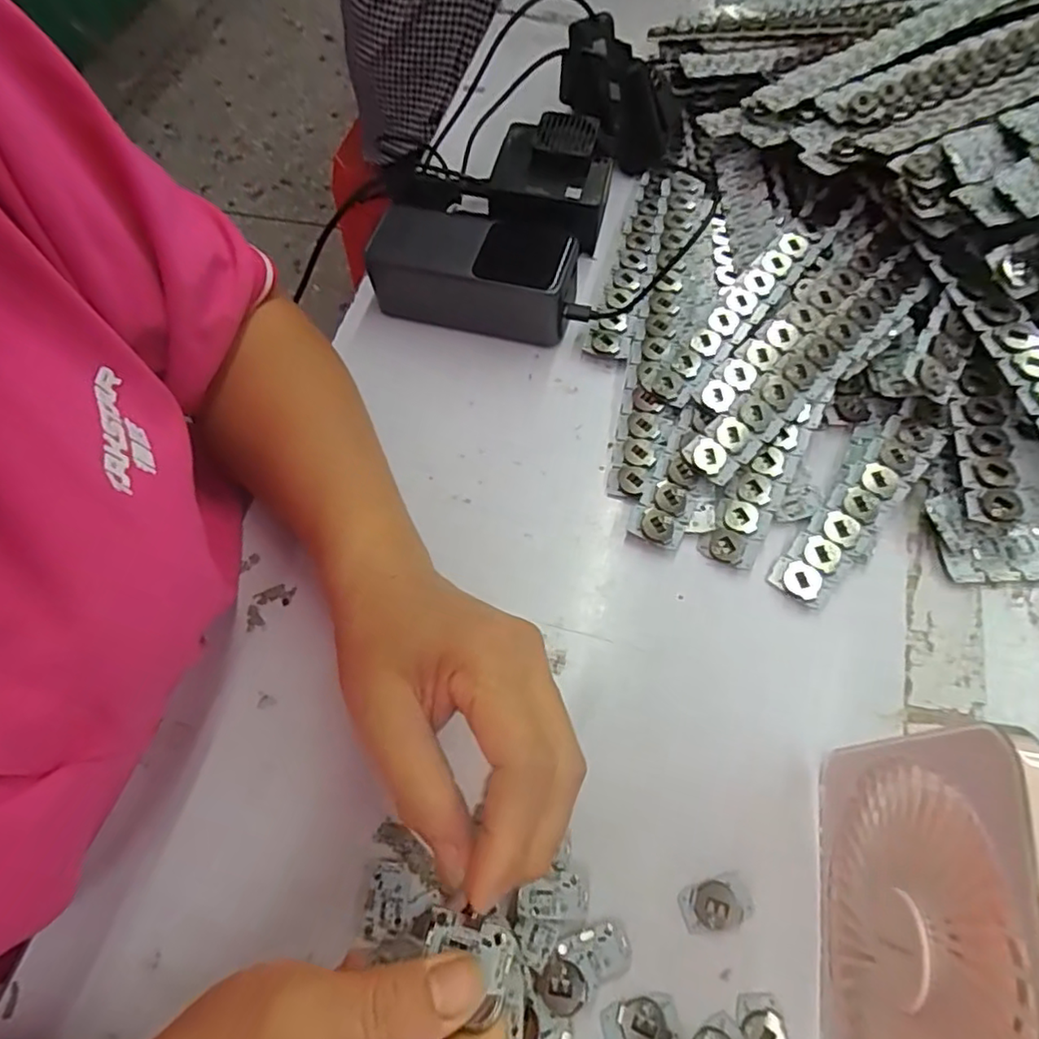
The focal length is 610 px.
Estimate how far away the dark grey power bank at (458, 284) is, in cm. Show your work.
Edge pixels: (365, 253), (576, 294)
Physical size ≈ 14.1 cm
Size in pixels = sqrt((576 - 365)^2 + (294 - 253)^2) = 215 px
Distance = focal length * physical size / size in pixels = 610 * 14.1 / 215 = 40.0 cm
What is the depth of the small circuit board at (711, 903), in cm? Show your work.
Edge pixels: (678, 902), (752, 902)
Physical size ≈ 3.2 cm
Size in pixels = 752 - 678 = 74 px
Distance = focal length * physical size / size in pixels = 610 * 3.2 / 74 = 26.4 cm
